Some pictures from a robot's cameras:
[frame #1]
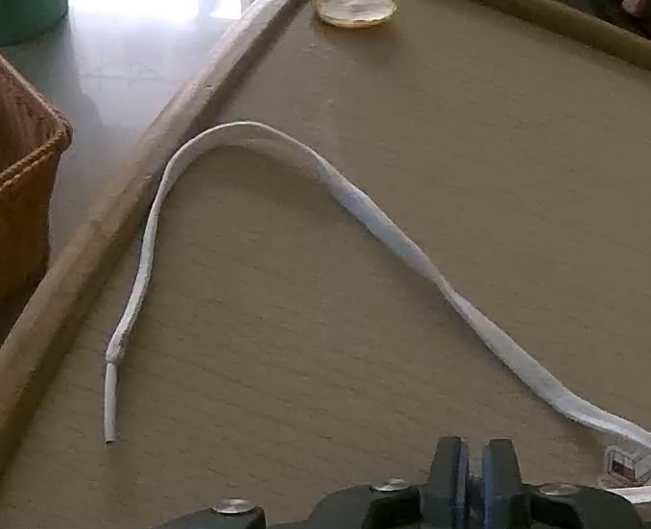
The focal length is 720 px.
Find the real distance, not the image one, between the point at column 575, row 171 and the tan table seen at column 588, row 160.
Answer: It's about 11 millimetres.
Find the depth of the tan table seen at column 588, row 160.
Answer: 259 millimetres.
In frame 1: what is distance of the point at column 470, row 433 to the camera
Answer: Estimated at 178 millimetres.
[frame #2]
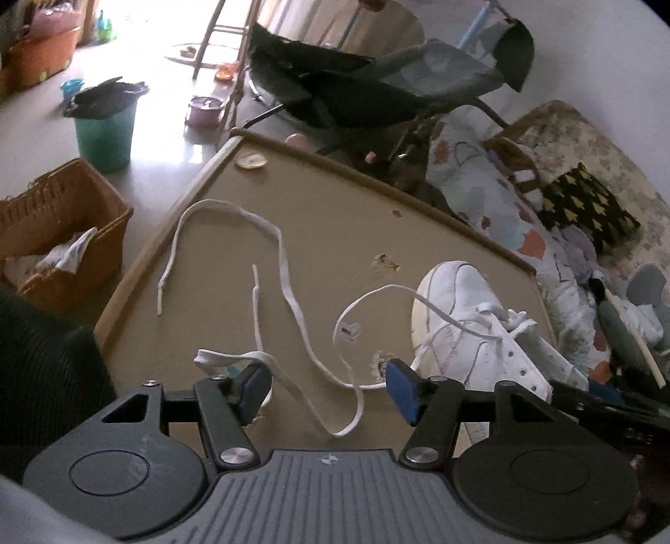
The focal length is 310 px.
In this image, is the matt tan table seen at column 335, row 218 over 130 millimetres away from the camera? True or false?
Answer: True
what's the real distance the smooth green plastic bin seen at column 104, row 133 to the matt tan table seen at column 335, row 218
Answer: Best guess: 867 millimetres.
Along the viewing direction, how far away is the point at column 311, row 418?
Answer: Roughly 182 millimetres from the viewpoint.
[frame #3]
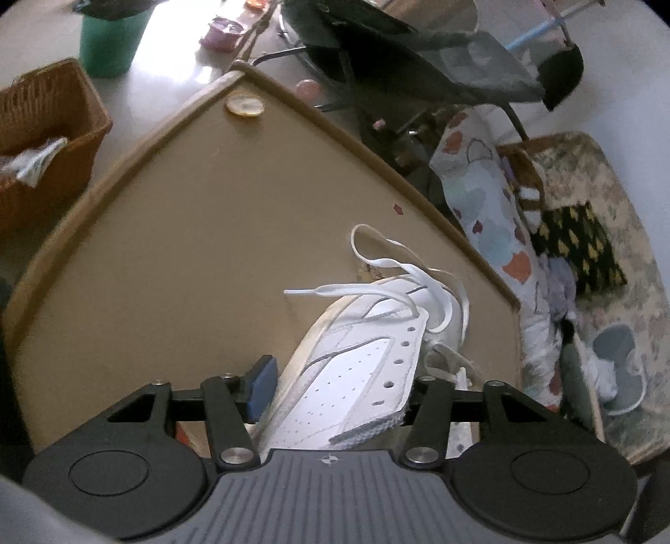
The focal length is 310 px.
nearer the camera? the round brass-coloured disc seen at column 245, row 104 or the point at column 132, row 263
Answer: The point at column 132, row 263 is closest.
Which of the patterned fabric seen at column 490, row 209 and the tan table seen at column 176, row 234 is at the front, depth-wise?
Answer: Going with the tan table.
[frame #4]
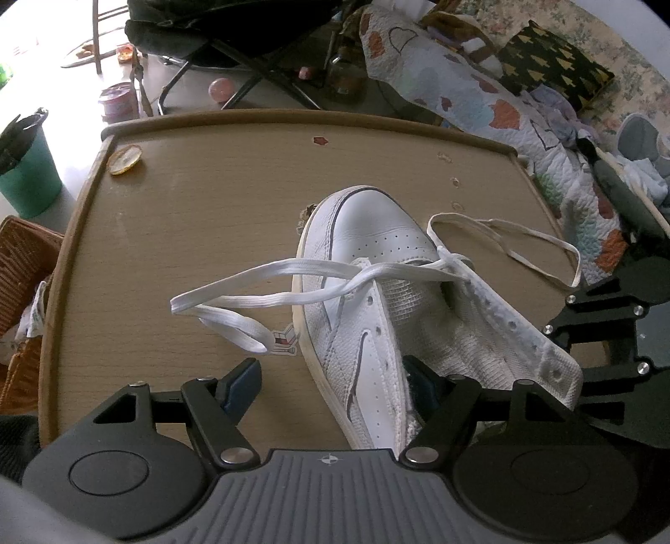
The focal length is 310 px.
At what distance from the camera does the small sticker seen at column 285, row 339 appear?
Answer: The depth is 175 millimetres.
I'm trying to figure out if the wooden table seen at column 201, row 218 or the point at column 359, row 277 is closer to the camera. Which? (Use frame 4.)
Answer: Pretty sure it's the point at column 359, row 277.
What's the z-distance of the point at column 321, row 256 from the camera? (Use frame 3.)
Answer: It's 227 millimetres away.
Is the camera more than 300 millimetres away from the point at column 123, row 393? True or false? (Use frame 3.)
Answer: False
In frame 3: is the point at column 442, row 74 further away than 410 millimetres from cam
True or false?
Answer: True
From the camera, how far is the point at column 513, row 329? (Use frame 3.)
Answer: 412 millimetres, roughly.
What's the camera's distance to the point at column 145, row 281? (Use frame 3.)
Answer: The point at column 145, row 281 sits about 145 millimetres away.
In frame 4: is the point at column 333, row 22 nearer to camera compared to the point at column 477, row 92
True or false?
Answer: False
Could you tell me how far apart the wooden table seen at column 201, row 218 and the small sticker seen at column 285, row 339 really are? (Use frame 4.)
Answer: About 104 millimetres.
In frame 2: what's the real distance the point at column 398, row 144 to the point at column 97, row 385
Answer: They're about 1526 millimetres apart.
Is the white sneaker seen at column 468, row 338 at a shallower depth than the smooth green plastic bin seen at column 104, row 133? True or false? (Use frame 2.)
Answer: True
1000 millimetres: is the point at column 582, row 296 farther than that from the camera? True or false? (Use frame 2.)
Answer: False
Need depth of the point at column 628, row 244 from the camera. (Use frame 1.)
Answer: 234 millimetres or so.
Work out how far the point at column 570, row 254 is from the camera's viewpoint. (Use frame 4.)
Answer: Its depth is about 272 millimetres.
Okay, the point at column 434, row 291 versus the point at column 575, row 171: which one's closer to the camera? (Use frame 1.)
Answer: The closer one is the point at column 434, row 291.
